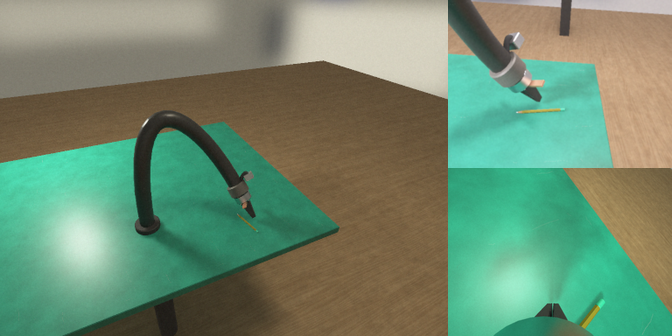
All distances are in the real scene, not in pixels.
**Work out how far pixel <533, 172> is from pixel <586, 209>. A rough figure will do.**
0.1 m

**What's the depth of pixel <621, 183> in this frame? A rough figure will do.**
2.1 m

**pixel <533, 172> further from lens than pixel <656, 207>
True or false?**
False

